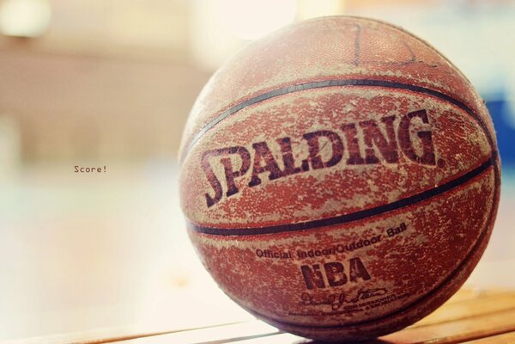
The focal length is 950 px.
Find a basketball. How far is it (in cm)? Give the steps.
Location: (339, 179)
Edges: (269, 34), (408, 323)
Span in the image = √((408 - 269)² + (323 - 34)²) = 321 px
True span ≈ 23.8 cm
Distance = focal length · true span / span in the image = 950 · 23.8 / 321 = 70.4 cm
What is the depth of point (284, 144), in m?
0.687
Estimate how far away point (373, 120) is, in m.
0.685
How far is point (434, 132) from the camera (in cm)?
69.5
